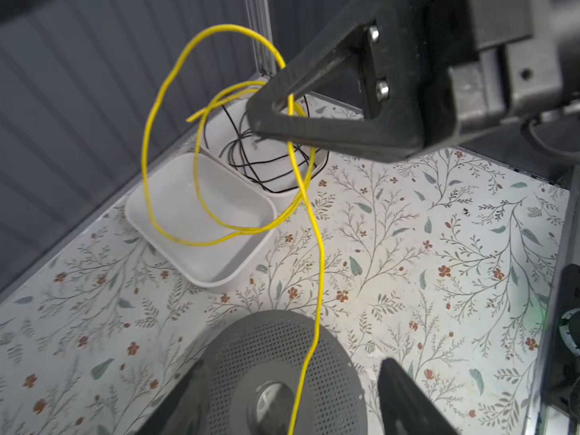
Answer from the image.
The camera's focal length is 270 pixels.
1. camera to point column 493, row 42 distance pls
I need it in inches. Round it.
3 in, roughly.
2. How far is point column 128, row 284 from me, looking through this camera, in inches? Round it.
I'd say 17 in.
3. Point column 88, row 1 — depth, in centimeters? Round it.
Looks like 41 cm.
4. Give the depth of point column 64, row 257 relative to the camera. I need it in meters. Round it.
0.48 m from the camera.
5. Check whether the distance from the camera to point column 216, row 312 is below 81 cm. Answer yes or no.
yes
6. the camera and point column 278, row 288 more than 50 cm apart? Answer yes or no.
no
